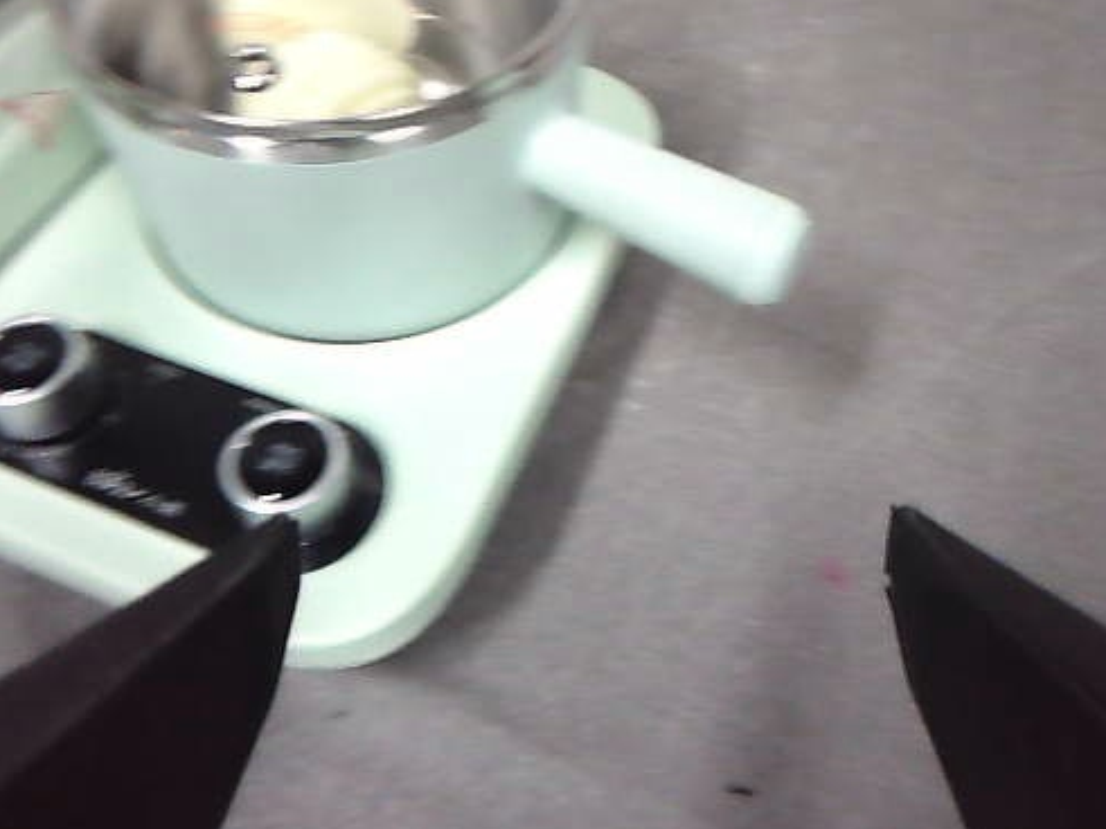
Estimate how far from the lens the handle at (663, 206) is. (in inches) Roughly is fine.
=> 11
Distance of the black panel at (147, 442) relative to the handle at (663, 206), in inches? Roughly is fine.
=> 7
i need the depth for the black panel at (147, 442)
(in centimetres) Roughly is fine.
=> 30
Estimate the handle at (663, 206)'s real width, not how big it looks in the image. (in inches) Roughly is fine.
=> 1
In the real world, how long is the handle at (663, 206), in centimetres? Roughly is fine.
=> 9
